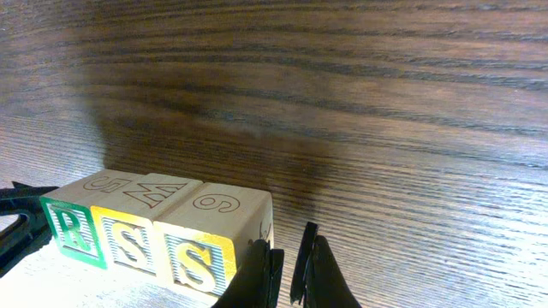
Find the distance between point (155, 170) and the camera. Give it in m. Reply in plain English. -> In this image, the depth of point (155, 170) is roughly 0.126 m.
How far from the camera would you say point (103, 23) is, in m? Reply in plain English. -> Measured from the camera, point (103, 23) is 0.110 m away.
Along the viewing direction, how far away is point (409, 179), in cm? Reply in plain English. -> Point (409, 179) has a depth from the camera of 8.7 cm.
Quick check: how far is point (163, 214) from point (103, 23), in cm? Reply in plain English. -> Straight-line distance, point (163, 214) to point (103, 23): 8.1 cm.
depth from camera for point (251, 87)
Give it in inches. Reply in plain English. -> The distance from the camera to point (251, 87) is 3.8 in.
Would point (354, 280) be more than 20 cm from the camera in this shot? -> no
